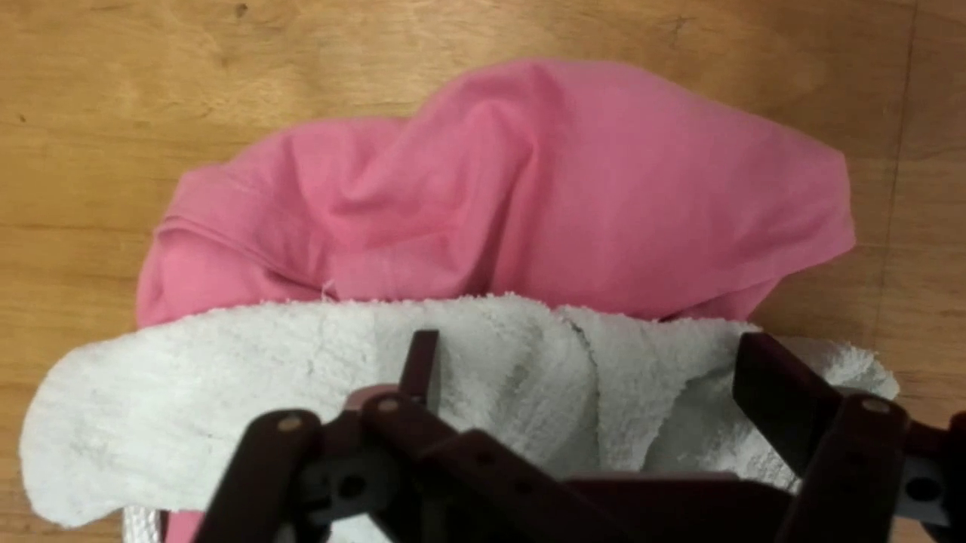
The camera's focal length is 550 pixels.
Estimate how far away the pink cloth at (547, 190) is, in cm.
16.8
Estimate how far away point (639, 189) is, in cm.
16.8
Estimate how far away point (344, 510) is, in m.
0.114
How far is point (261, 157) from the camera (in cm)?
16.6
